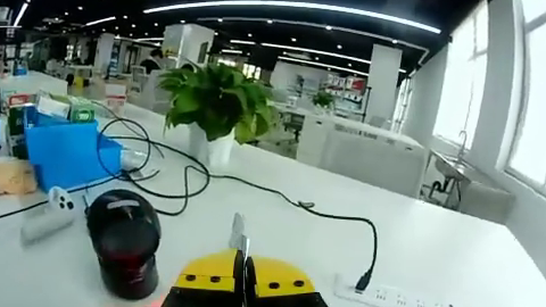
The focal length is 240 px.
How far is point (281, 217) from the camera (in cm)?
51.3
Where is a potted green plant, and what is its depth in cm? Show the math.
Position in the image: (223, 107)
Edge pixels: (181, 68), (247, 140)
Size in the image = √((247 - 181)² + (140 - 68)²) = 98 px
Real size ≈ 27.6 cm
Distance = focal length × real size / size in the image = 240 × 27.6 / 98 = 67.6 cm
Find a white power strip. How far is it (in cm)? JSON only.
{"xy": [390, 299], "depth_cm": 28.3}
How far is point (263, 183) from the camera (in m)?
0.68
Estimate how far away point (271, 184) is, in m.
0.68
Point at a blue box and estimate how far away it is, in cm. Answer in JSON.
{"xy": [66, 149], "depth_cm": 36.9}
